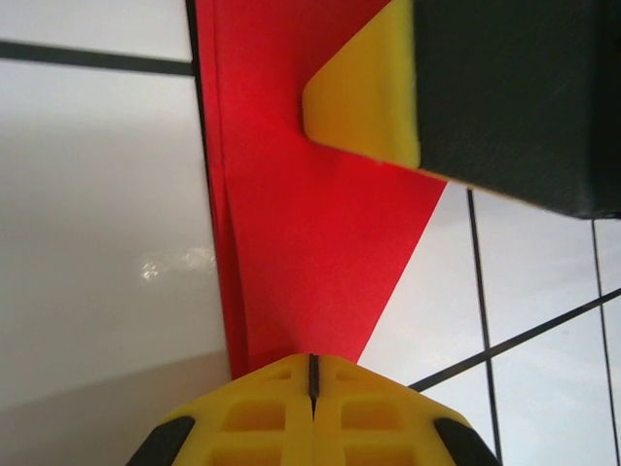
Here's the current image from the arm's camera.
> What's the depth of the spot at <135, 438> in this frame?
0.084 meters
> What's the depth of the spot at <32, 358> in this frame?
0.075 meters
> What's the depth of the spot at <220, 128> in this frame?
0.097 meters
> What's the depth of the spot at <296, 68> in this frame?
0.109 meters
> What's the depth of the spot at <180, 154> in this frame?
0.092 meters
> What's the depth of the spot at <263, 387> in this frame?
0.074 meters
